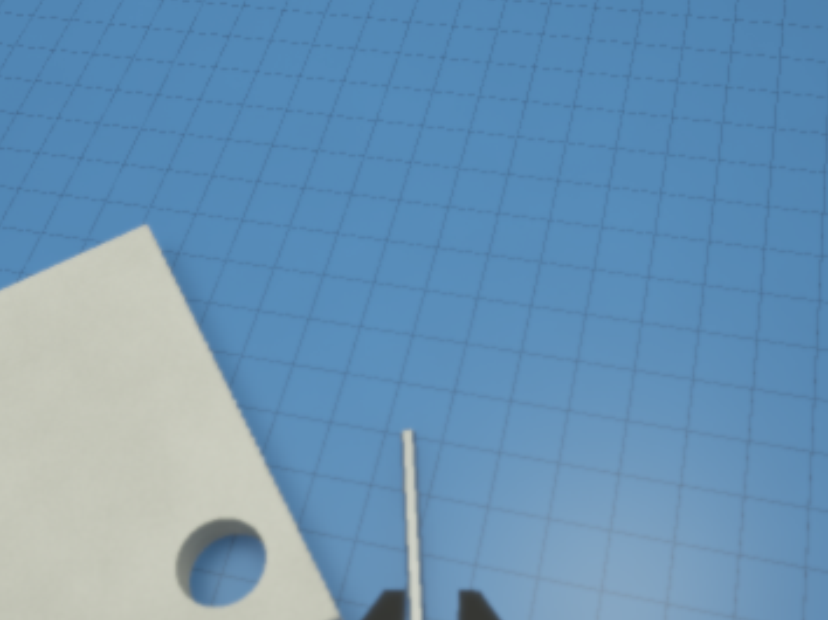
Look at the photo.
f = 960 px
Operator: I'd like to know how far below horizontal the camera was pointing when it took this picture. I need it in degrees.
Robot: 57 degrees
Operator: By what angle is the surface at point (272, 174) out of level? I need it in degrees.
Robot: 0 degrees
